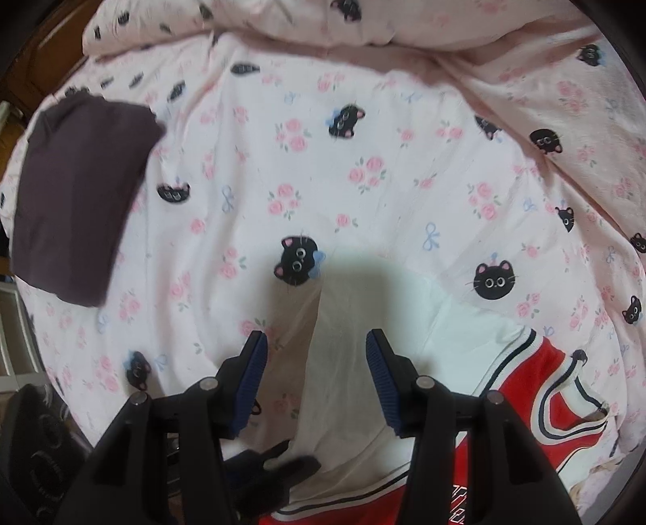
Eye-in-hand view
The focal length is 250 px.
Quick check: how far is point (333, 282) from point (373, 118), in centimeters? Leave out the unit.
13.2

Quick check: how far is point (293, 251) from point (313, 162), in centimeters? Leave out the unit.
7.2

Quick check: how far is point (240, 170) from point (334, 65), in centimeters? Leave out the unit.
14.5

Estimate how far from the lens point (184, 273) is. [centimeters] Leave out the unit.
16.0

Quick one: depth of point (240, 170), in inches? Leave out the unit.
6.8

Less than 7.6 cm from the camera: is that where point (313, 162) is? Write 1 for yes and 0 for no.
0

